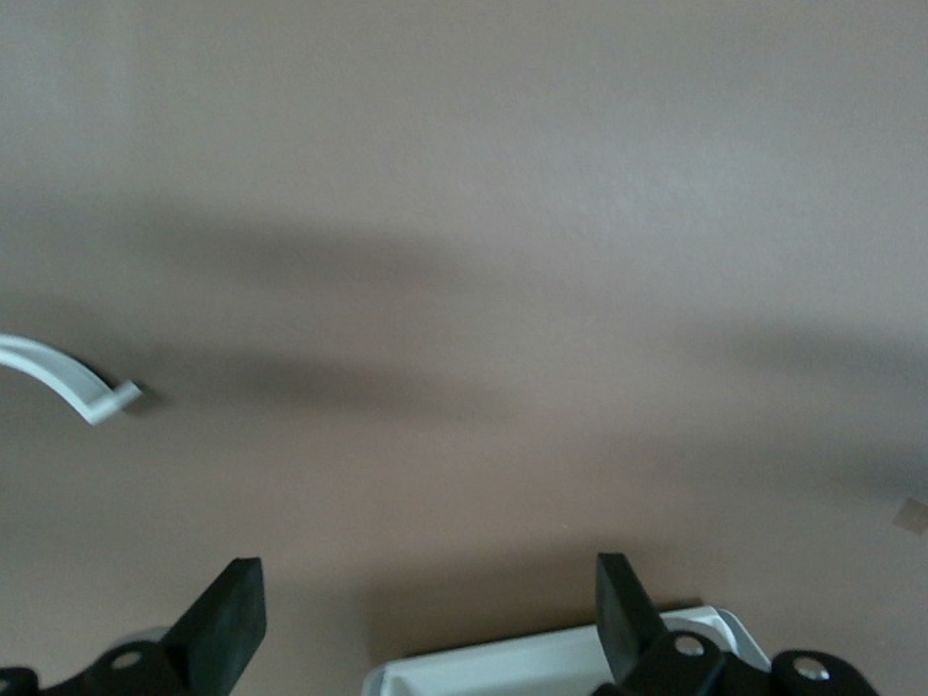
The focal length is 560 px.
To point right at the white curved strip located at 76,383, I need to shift 0.23 m to the left and 0.03 m up.
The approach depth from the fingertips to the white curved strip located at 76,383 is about 0.18 m.
